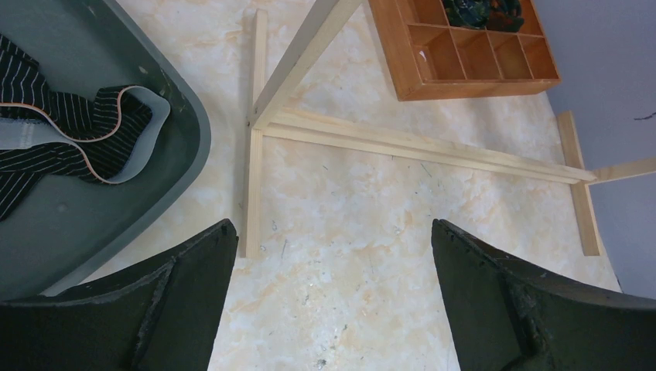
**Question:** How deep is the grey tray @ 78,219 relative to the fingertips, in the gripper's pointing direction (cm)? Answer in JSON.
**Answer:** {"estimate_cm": 7.0}

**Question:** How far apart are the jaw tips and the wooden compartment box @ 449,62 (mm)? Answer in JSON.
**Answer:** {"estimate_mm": 420}

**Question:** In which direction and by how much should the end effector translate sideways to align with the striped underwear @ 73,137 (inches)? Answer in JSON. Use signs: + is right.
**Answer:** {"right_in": -7.6}

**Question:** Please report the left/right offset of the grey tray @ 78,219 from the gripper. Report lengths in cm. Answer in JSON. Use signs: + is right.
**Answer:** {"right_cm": -20.7}

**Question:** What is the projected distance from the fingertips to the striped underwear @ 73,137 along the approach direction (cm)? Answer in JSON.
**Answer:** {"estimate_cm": 10.3}

